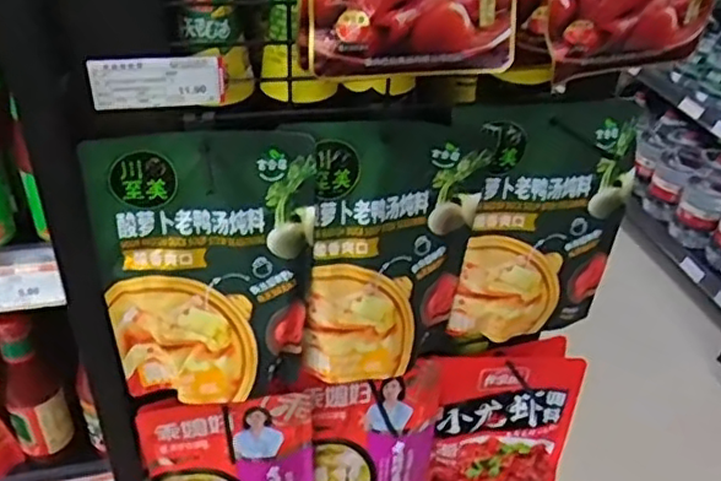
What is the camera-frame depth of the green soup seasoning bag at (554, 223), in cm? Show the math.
Edge pixels: (529, 103), (529, 336)
Real size across the line of sight ≈ 22.2 cm
Size in the image = 336 − 103 = 233 px
Focal length ≈ 700 px
Distance = focal length × real size / size in the image = 700 × 22.2 / 233 = 66.7 cm
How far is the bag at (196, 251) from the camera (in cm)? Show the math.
Edge pixels: (196, 131), (196, 404)
Real size across the line of sight ≈ 23.2 cm
Size in the image = 404 − 131 = 273 px
Distance = focal length × real size / size in the image = 700 × 23.2 / 273 = 59.5 cm
